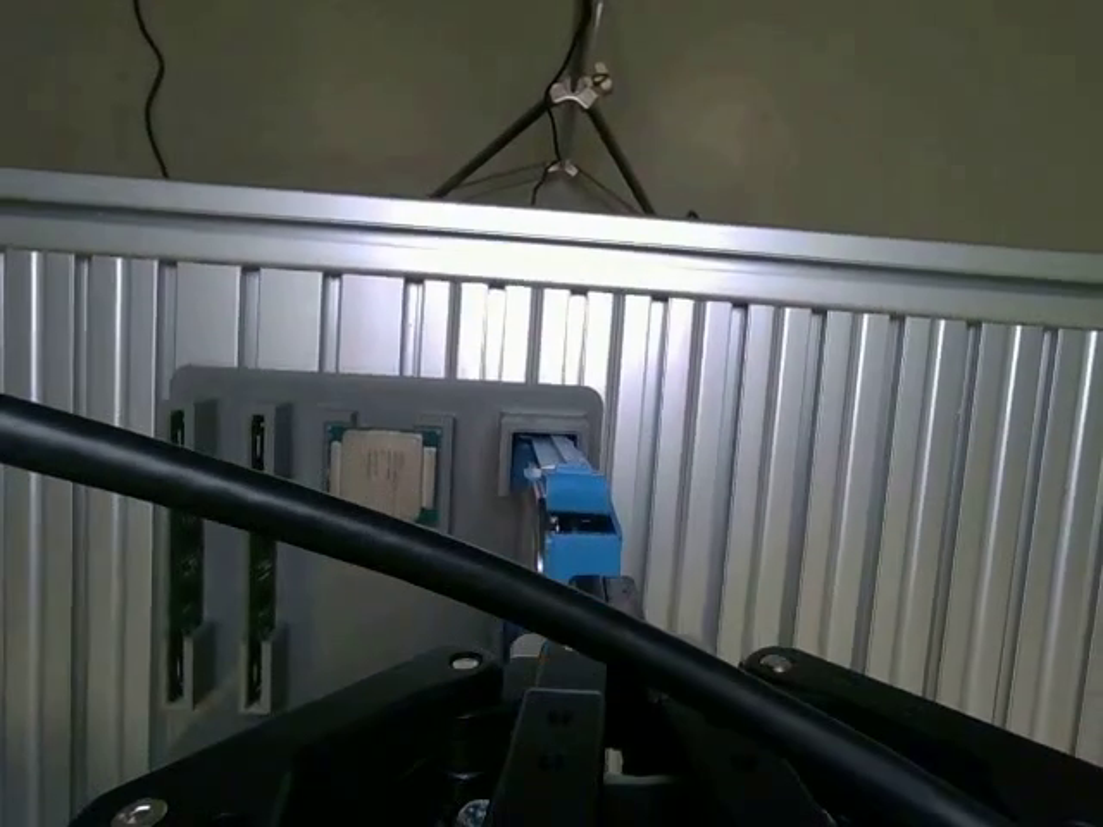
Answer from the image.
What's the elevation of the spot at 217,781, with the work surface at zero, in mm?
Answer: 260 mm.
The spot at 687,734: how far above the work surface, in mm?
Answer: 254 mm.
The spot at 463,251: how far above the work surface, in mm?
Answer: 0 mm.
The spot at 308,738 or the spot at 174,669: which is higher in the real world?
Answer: The spot at 308,738.
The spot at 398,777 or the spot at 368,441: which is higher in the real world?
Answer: The spot at 398,777.
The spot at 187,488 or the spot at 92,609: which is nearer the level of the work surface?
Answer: The spot at 92,609.
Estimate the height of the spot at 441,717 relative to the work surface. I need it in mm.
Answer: 240 mm.
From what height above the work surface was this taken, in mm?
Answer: 334 mm.
